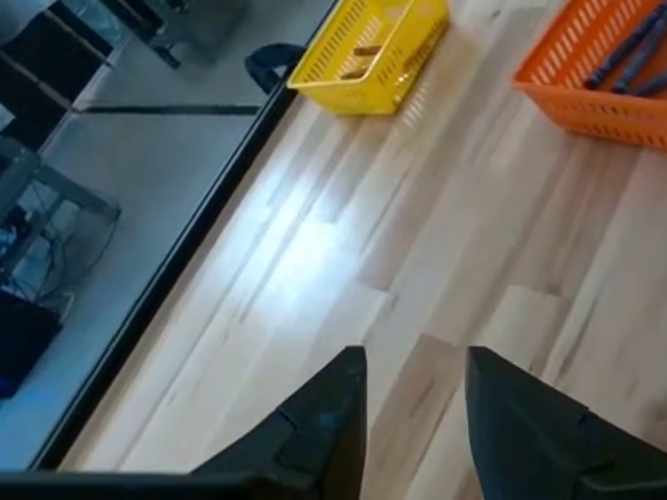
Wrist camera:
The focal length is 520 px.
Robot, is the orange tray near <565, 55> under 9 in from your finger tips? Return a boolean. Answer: false
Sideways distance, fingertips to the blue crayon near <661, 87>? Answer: right: 17.4 cm
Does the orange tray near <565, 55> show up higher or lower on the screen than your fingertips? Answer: higher
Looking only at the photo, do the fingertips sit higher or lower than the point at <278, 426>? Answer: higher
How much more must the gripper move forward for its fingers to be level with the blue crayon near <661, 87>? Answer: 25.9 cm
